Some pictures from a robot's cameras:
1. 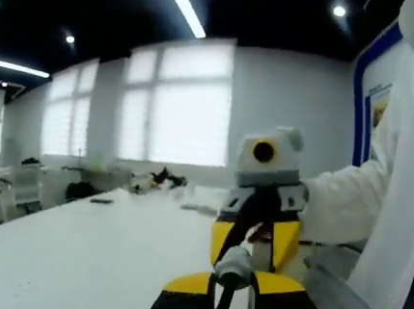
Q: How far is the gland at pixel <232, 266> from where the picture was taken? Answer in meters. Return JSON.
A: {"value_m": 0.10}
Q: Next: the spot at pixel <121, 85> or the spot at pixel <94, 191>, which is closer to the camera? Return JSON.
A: {"value": "spot at pixel <94, 191>"}
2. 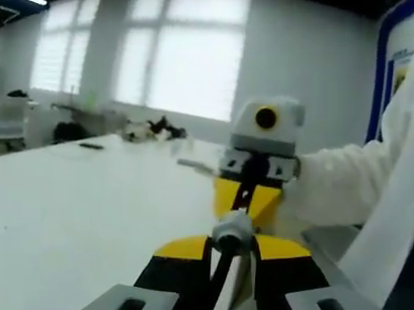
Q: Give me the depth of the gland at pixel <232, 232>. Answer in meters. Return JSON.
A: {"value_m": 0.11}
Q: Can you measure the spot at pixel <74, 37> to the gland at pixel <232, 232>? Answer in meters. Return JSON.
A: {"value_m": 3.72}
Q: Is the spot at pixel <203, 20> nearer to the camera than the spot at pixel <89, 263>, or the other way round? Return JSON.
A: {"value": "spot at pixel <89, 263>"}
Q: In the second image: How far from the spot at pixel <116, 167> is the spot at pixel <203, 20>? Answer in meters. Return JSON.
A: {"value_m": 2.01}
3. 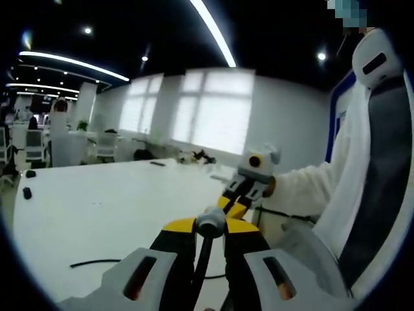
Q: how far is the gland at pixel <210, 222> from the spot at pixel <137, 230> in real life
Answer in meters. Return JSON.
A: {"value_m": 0.45}
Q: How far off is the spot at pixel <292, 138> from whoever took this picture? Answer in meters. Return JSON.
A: {"value_m": 2.03}
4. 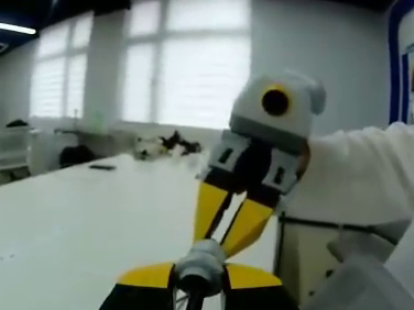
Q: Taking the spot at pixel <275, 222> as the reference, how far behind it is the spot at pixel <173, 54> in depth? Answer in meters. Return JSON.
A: {"value_m": 1.65}
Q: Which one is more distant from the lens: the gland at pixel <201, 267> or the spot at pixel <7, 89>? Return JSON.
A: {"value": "spot at pixel <7, 89>"}
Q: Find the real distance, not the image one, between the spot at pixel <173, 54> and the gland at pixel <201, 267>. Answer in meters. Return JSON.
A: {"value_m": 2.66}
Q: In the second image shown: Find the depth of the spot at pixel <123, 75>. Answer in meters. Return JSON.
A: {"value_m": 2.57}
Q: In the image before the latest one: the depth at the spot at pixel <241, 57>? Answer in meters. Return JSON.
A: {"value_m": 2.20}
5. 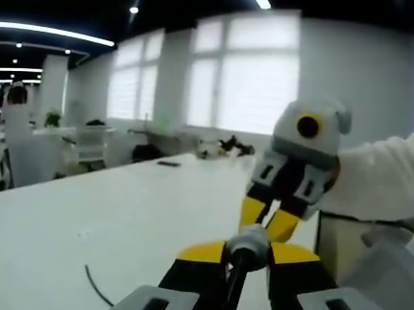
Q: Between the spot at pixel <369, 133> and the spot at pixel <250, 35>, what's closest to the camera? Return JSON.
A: {"value": "spot at pixel <369, 133>"}
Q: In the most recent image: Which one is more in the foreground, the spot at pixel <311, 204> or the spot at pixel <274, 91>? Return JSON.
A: {"value": "spot at pixel <311, 204>"}
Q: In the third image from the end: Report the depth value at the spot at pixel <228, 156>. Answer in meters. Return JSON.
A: {"value_m": 2.47}
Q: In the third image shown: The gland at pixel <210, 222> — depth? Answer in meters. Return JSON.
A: {"value_m": 0.09}
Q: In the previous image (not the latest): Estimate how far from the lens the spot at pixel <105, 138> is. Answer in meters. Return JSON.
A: {"value_m": 2.40}
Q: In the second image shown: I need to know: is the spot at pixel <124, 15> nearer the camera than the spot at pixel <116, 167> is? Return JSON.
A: {"value": false}
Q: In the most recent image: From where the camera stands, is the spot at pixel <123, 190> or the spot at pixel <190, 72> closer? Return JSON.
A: {"value": "spot at pixel <123, 190>"}
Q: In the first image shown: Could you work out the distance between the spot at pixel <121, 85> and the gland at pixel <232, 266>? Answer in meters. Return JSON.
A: {"value_m": 3.11}
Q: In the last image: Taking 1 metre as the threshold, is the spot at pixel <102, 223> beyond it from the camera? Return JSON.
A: {"value": false}
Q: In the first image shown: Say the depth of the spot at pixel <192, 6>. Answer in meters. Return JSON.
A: {"value_m": 1.61}
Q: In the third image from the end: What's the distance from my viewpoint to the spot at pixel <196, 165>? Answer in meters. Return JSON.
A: {"value_m": 1.73}
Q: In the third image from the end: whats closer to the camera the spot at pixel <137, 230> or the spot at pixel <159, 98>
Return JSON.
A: {"value": "spot at pixel <137, 230>"}
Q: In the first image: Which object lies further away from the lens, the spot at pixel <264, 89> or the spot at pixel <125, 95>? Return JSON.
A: {"value": "spot at pixel <125, 95>"}
